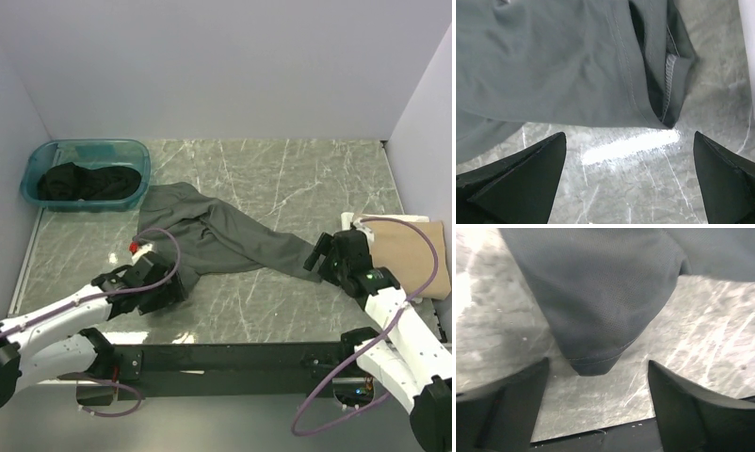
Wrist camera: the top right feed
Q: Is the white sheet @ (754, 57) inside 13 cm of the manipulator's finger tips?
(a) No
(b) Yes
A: b
